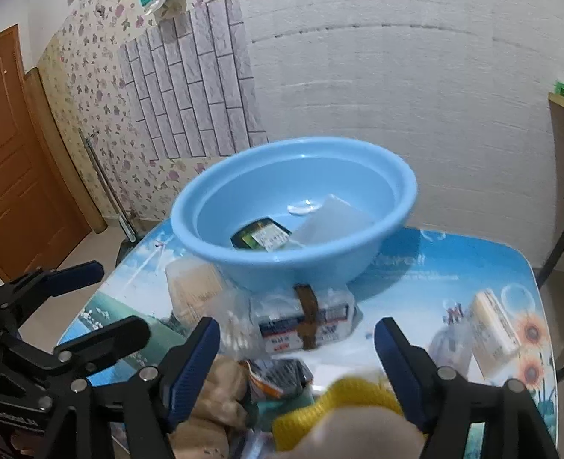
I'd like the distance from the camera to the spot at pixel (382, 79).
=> 59.0 cm
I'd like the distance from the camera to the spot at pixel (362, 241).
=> 17.0 cm
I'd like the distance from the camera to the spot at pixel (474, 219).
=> 70.7 cm
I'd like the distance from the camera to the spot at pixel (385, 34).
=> 50.2 cm
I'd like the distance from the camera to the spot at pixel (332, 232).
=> 27.6 cm
